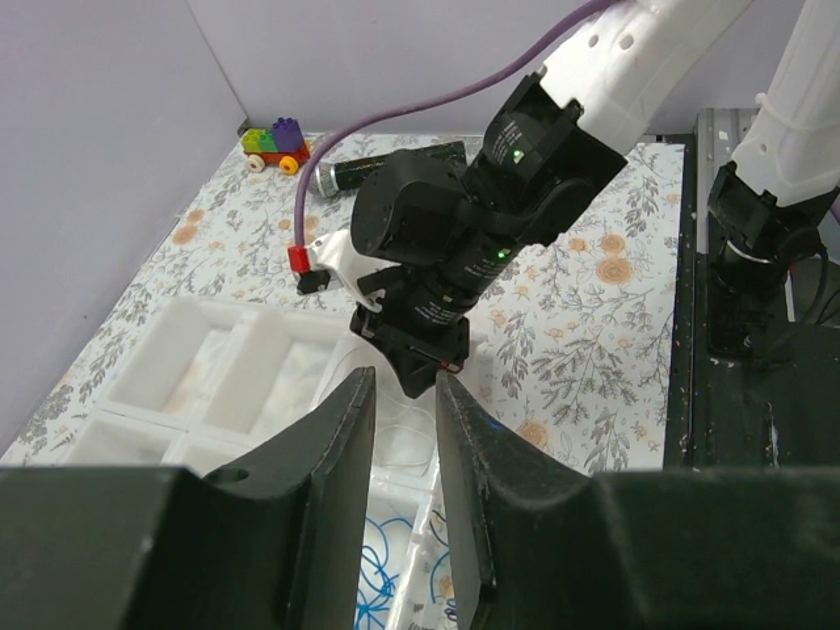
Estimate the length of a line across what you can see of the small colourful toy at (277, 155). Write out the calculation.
True span ≈ 6.7 cm
Endpoints: (268, 129), (284, 172)
Span in pixels = √((284 − 268)² + (172 − 129)²) = 46 px
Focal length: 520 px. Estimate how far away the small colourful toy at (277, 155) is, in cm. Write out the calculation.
Distance = focal length × true span ÷ span in pixels = 520 × 6.7 ÷ 46 = 75.7 cm
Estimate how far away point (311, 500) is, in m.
0.055
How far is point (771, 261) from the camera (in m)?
0.471
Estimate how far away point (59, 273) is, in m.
0.656
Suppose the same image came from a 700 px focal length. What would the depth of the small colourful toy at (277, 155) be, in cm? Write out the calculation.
Distance = focal length × true span ÷ span in pixels = 700 × 6.7 ÷ 46 = 102.0 cm
